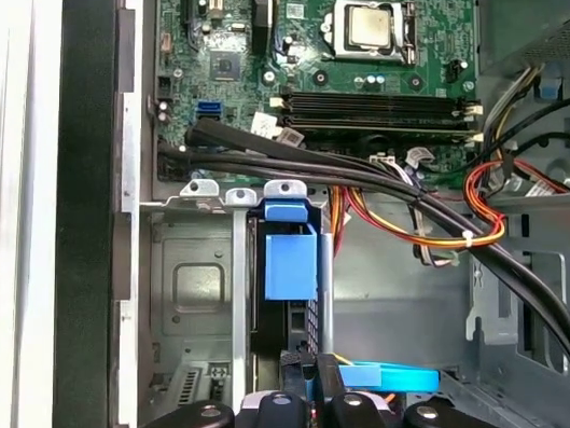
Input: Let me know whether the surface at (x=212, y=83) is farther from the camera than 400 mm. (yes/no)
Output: no
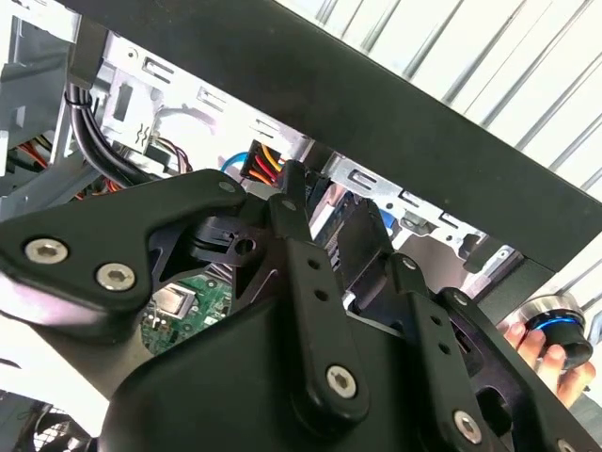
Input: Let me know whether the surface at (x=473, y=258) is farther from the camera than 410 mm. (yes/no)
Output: no
